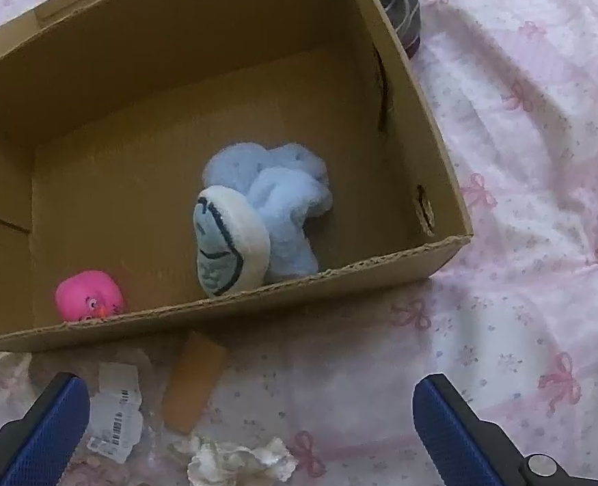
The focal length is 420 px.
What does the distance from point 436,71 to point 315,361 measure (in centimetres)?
23.4

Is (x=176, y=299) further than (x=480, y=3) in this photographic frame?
No

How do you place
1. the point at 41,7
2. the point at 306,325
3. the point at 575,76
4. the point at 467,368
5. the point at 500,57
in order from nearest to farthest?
1. the point at 467,368
2. the point at 306,325
3. the point at 575,76
4. the point at 500,57
5. the point at 41,7

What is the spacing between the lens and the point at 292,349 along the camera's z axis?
0.207m

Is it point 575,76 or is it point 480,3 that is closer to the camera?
point 575,76

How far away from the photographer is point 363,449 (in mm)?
176

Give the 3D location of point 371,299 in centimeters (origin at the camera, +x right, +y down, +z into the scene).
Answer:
(3.8, 2.9, 21.6)

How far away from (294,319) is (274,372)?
0.029m

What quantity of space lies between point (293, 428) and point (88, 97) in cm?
26.6

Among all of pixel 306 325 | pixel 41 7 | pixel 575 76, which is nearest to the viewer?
pixel 306 325

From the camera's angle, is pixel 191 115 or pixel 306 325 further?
pixel 191 115

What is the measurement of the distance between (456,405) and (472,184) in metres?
0.176

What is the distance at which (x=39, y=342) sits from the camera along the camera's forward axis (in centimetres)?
18.6

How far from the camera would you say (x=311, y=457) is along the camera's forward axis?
18.1 cm

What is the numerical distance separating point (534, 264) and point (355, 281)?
4.67 inches

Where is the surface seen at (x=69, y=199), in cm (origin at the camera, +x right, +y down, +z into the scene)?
(-17.4, -3.5, 28.7)

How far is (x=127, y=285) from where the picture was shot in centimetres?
25.5

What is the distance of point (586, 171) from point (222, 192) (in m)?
0.226

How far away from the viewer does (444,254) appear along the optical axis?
0.159 metres

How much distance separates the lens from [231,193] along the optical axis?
189mm

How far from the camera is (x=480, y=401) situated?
168 mm

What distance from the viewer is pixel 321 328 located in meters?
0.210

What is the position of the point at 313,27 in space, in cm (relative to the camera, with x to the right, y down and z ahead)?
(1.3, -14.6, 26.0)
